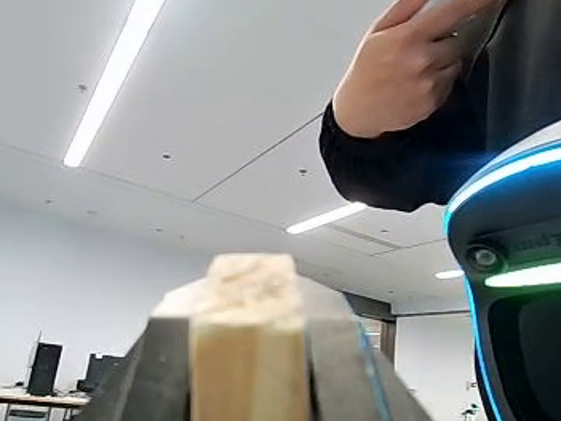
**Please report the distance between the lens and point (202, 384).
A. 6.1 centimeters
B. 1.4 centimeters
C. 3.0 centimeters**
A. 6.1 centimeters

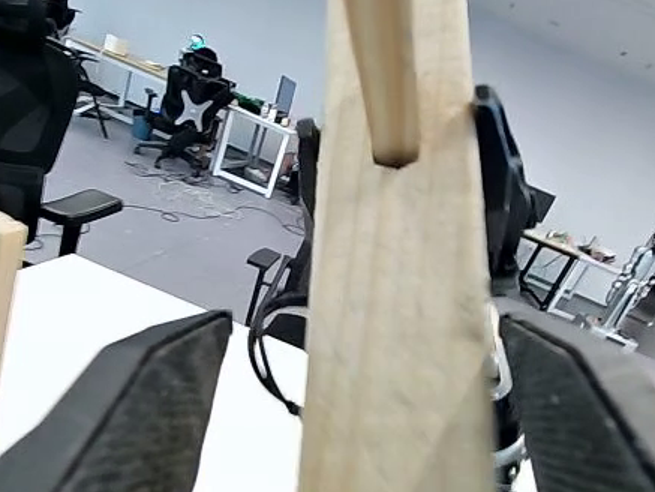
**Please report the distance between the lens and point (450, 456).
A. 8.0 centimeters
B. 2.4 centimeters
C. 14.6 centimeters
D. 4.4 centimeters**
A. 8.0 centimeters

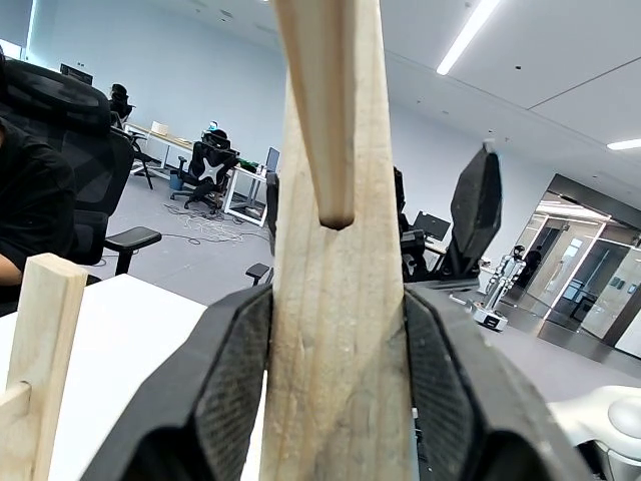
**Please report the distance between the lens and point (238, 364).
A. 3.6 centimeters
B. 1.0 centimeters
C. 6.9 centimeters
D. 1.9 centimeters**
C. 6.9 centimeters

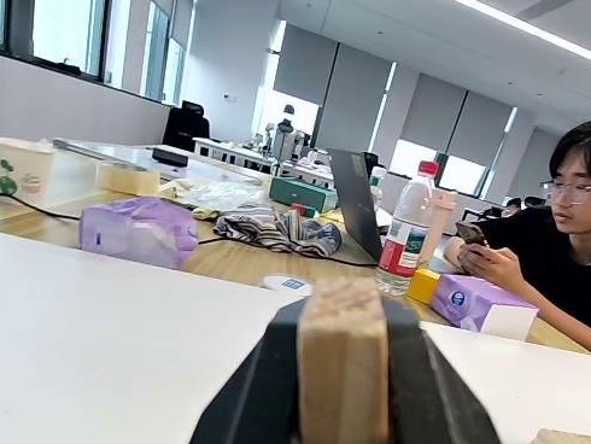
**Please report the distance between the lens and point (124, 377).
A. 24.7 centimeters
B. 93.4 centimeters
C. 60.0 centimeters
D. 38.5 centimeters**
A. 24.7 centimeters

